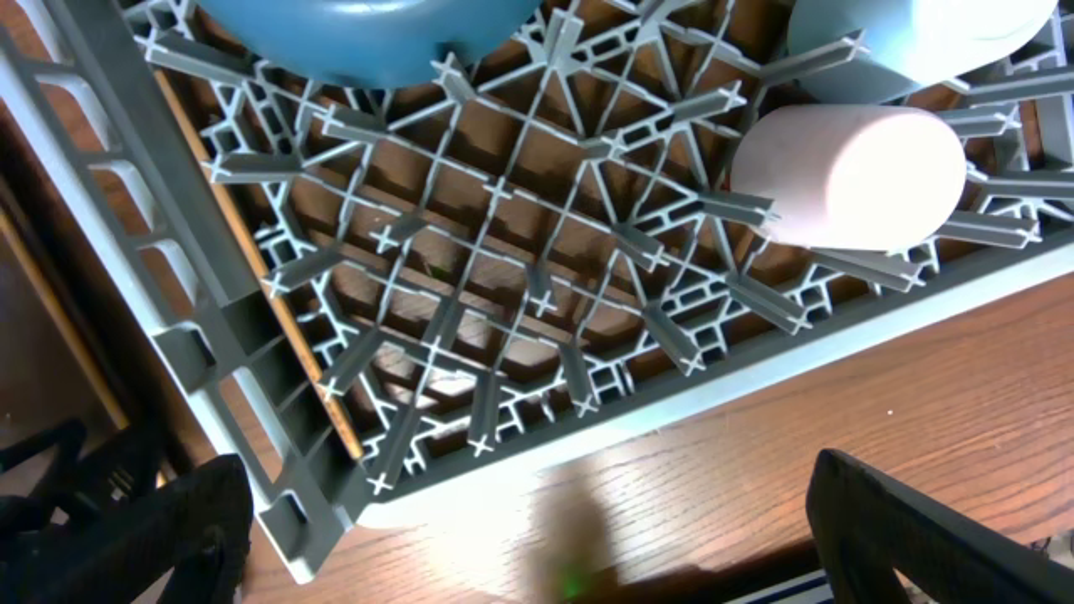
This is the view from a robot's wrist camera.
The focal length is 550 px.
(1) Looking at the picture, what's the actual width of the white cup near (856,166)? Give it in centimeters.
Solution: 5.9 centimeters
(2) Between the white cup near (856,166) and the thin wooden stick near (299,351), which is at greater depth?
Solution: the thin wooden stick
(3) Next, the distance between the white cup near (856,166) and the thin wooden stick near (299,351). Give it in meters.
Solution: 0.297 meters
